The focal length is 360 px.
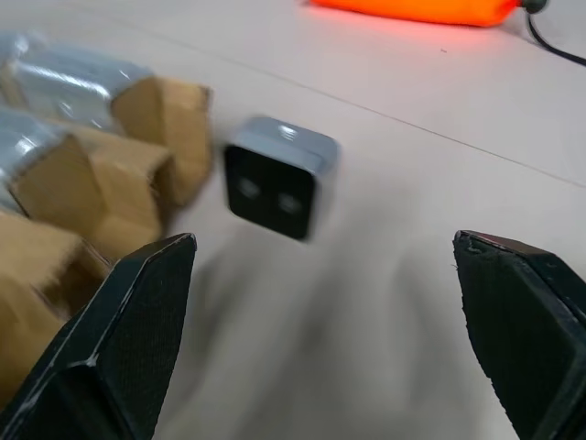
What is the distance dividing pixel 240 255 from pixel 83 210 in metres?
0.056

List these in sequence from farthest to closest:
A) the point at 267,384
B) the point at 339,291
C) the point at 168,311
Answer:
1. the point at 339,291
2. the point at 267,384
3. the point at 168,311

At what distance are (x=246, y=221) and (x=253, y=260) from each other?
0.065 feet

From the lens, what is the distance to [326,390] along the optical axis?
0.109 meters

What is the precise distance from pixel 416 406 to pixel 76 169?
12.7cm

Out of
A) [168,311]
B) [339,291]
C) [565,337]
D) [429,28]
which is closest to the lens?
[565,337]

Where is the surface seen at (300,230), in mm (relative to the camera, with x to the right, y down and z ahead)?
(5, 4, 143)

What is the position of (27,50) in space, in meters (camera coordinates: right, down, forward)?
(-0.104, -0.068, 0.144)

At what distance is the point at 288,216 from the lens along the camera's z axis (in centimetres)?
14.0

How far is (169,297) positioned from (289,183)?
0.065m

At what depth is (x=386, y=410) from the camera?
105 millimetres

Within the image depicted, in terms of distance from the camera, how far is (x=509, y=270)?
0.238 ft

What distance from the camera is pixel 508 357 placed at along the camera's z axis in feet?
0.237

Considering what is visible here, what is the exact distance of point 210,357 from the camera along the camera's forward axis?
11.2 cm

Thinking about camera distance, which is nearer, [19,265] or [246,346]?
[19,265]

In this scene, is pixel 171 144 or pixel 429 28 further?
pixel 429 28

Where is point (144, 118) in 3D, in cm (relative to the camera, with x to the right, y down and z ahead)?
(-5.6, -3.9, 14.0)

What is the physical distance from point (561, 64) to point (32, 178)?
0.370 metres

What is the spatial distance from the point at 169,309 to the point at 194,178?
8.7 centimetres

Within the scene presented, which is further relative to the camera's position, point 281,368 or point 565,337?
point 281,368

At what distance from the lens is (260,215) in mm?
145

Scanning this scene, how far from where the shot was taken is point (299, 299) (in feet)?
0.427

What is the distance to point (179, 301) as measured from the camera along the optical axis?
8.6 centimetres
